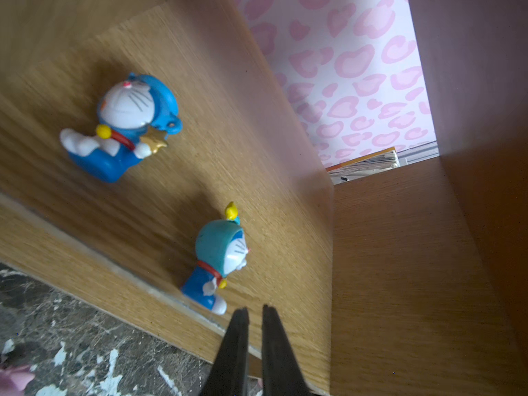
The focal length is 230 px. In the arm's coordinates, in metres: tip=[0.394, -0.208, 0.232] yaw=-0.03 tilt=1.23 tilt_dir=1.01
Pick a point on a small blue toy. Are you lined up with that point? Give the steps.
Small blue toy: at (222, 258)
Going straight down, the gripper lands at: (55, 318)
Error right in the picture ≈ -0.003 m
Error up in the picture ≈ 0.025 m
Picture right, in the arm's axes = (cos(yaw), sin(yaw)) = (cos(-0.03), sin(-0.03)) = (1.000, -0.030)
Picture up, in the arm's axes = (-sin(yaw), cos(yaw)) = (0.030, 1.000)
Move = error right · picture right + error up · picture up = -0.003 · (1.000, -0.030) + 0.025 · (0.030, 1.000) = (-0.002, 0.025) m
New position = tip + move = (0.394, -0.208) + (-0.002, 0.025) = (0.392, -0.183) m
Distance to move = √((-0.002)² + 0.025²) = 0.025 m
Lined up (within 0.02 m)? 0.025 ≥ 0.02, so no
